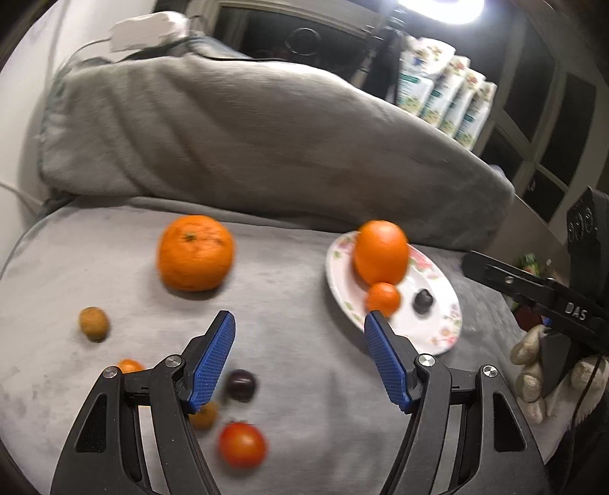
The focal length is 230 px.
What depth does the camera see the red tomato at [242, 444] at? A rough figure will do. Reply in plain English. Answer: The depth of the red tomato at [242, 444] is 10 centimeters.
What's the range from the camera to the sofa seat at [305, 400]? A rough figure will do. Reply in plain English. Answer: The picture puts the sofa seat at [305, 400] at a depth of 15 centimeters.
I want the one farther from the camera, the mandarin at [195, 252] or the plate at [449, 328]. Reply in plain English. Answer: Measured from the camera, the farther of the mandarin at [195, 252] and the plate at [449, 328] is the plate.
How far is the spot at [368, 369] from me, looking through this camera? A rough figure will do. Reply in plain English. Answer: The depth of the spot at [368, 369] is 19 centimeters.
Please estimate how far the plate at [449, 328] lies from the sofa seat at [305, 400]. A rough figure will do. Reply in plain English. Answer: The real-world distance between the plate at [449, 328] and the sofa seat at [305, 400] is approximately 18 centimeters.
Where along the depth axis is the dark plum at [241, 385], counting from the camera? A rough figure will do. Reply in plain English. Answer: The dark plum at [241, 385] sits 14 centimeters from the camera.
